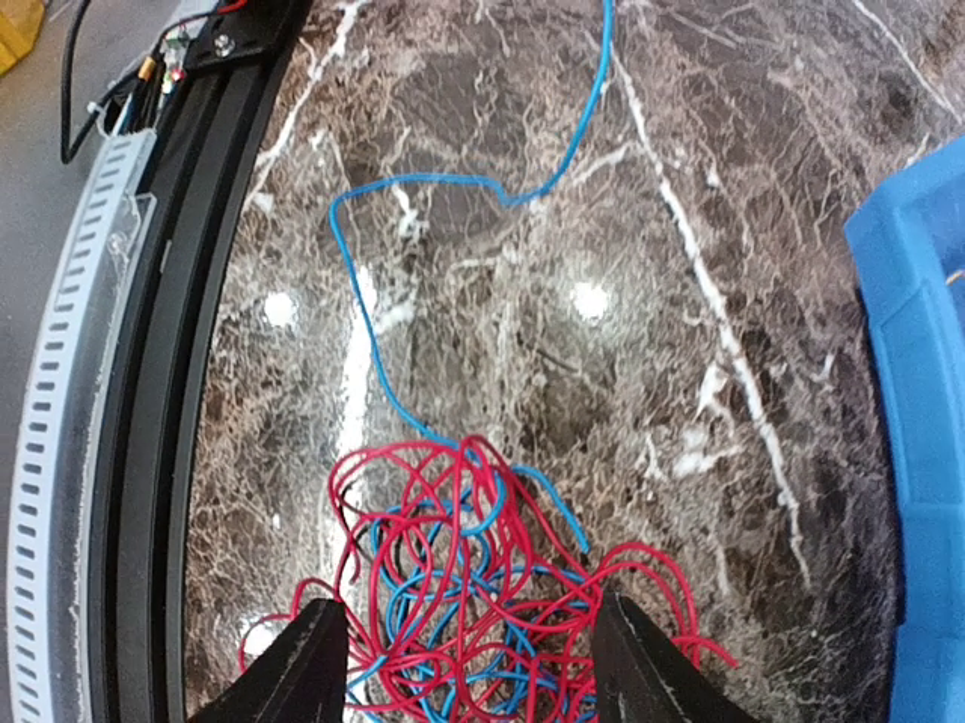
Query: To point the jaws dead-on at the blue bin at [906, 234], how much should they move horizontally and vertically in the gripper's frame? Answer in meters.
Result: Right 0.145 m / up 0.072 m
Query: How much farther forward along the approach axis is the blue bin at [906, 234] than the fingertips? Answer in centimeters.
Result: 7.0 cm
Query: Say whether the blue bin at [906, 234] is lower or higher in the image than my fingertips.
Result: Higher
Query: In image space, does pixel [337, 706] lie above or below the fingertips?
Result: Below
